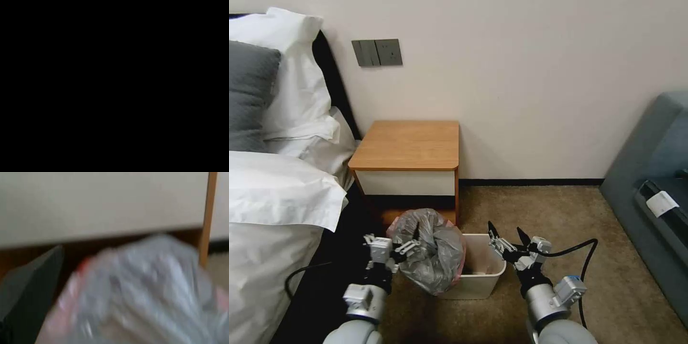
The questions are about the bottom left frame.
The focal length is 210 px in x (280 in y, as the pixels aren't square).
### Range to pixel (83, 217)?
31.6 centimeters.

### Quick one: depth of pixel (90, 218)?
31.8 centimeters.

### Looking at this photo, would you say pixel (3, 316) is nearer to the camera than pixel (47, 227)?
Yep.

